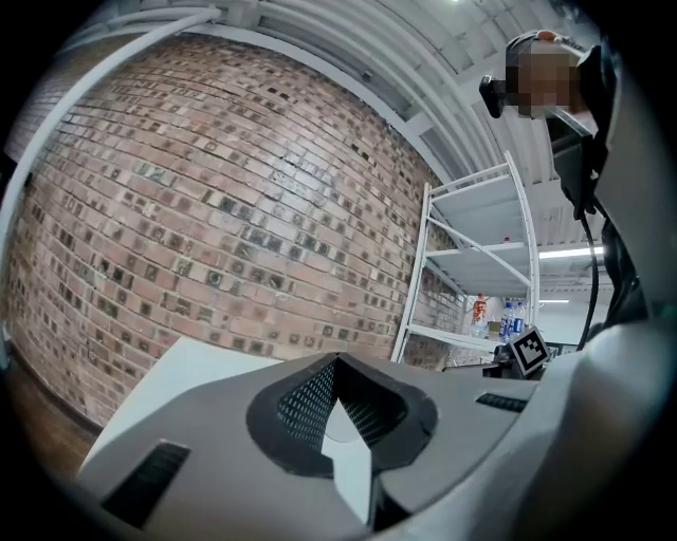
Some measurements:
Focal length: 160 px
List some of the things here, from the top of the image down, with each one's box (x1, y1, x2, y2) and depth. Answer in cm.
- clear plastic water bottle: [471, 293, 487, 338], 57.6 cm
- red bottle: [472, 294, 487, 325], 60.0 cm

